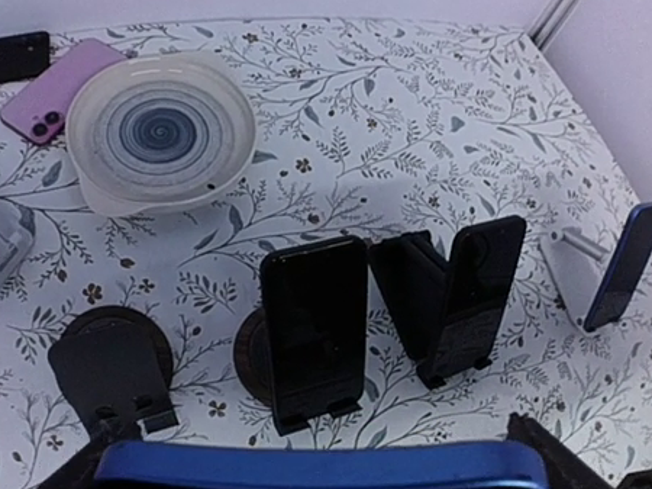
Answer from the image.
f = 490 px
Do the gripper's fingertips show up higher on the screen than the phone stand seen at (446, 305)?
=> No.
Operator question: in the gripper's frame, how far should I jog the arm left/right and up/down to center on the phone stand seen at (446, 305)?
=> The alignment correction needed for the phone stand seen at (446, 305) in the gripper's own frame is 8.9 cm right and 13.6 cm down.
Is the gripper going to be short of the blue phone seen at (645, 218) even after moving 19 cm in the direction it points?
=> Yes
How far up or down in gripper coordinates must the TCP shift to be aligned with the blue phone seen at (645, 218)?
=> The gripper's vertical error to the blue phone seen at (645, 218), expressed in its own frame, is 10.3 cm down.
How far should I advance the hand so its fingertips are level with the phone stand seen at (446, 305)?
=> 22.2 cm forward.
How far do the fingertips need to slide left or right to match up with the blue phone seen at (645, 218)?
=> For the blue phone seen at (645, 218): 30.2 cm right.
